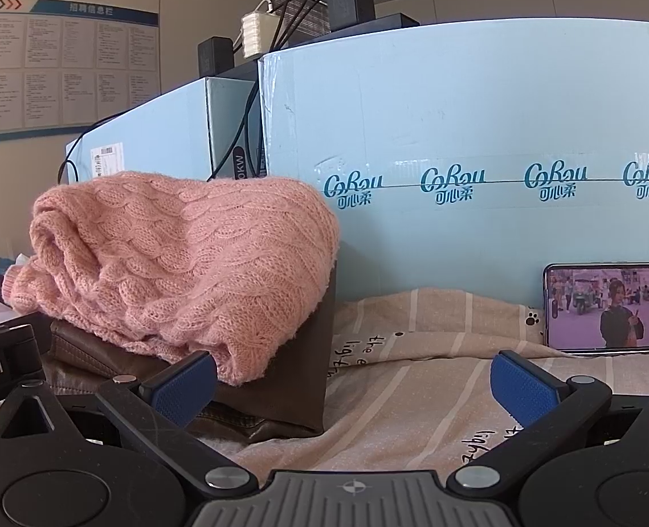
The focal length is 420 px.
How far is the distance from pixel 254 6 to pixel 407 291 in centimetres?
344.5

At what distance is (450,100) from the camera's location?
12.68 inches

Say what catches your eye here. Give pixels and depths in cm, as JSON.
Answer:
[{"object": "brown garment", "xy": [286, 386], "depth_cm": 23.0}, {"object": "striped beige sheet", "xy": [423, 397], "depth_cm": 25.1}, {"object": "sweater", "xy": [183, 266], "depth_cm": 26.4}, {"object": "phone", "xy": [629, 307], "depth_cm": 28.0}]

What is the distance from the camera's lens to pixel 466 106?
318mm

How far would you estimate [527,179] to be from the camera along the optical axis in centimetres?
31.3

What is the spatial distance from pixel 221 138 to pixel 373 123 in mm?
184

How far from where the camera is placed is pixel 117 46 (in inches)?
81.42

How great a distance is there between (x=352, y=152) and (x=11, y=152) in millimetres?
2078

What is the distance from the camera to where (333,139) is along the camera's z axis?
1.206 ft

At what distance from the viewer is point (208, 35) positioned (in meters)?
2.651

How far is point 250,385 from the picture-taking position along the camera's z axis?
0.747 ft

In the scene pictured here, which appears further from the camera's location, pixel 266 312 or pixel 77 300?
pixel 77 300

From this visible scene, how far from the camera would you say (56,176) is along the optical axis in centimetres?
186.7

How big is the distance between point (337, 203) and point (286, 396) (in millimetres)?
201

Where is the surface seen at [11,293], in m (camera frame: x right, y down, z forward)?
(-0.226, 0.023, 0.246)

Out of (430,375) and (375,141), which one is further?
(375,141)

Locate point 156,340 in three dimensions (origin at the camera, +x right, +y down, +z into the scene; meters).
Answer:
(-0.100, 0.046, 0.236)

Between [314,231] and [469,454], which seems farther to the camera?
[314,231]
